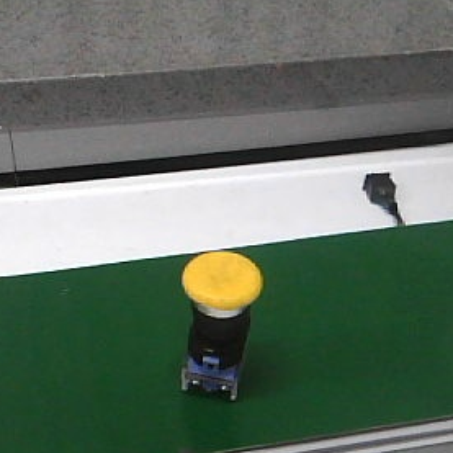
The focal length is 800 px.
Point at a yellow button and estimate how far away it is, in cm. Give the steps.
Location: (221, 280)
Opposite edges: (182, 281), (262, 281)
Span in the image = 262 - 182 = 80 px
Real span ≈ 3.6 cm
Depth = focal length · real span / span in the image = 800 · 3.6 / 80 = 36.0 cm
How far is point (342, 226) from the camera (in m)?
0.625
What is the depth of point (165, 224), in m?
0.622
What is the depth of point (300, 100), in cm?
63.6
